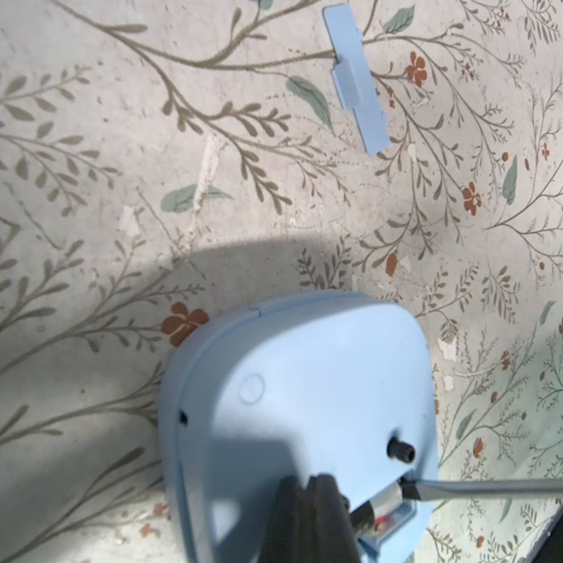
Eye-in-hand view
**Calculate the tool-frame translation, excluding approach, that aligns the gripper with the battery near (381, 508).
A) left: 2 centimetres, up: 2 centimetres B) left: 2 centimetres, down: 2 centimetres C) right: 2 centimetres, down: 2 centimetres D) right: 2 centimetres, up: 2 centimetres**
C)

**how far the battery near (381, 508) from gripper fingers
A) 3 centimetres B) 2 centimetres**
A)

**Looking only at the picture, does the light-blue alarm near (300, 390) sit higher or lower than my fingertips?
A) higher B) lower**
A)

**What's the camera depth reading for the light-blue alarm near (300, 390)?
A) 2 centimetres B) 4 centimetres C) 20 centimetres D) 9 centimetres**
D)

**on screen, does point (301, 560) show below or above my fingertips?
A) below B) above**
A)

